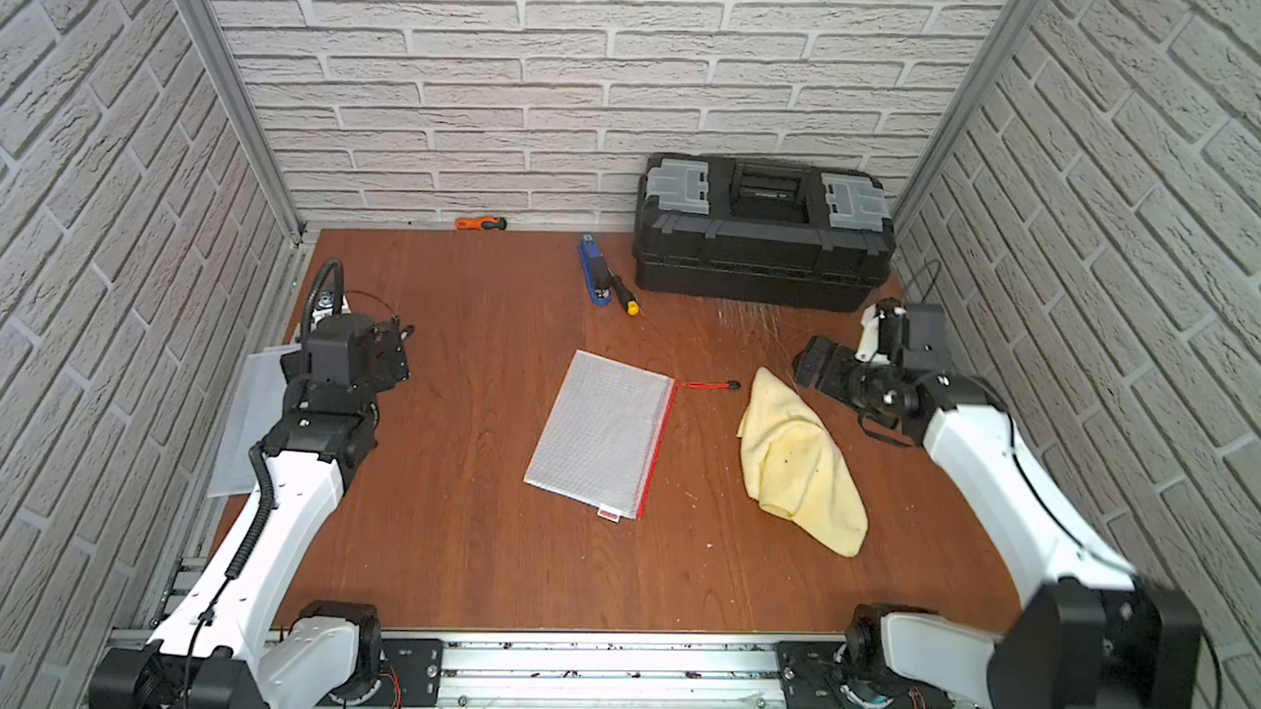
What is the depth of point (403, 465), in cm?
92.5
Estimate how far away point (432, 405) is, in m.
0.986
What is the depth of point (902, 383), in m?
0.619
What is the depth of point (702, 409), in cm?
98.5
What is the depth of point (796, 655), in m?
0.768
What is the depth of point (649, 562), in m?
0.840
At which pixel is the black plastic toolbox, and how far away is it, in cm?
(752, 236), 99.6 cm
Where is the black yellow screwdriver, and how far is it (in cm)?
(623, 294), 111.4 cm
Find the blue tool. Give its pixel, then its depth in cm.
(598, 278), 108.9 cm
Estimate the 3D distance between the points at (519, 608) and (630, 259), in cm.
56.1
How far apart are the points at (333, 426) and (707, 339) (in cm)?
67.1
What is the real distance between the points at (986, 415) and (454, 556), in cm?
64.7
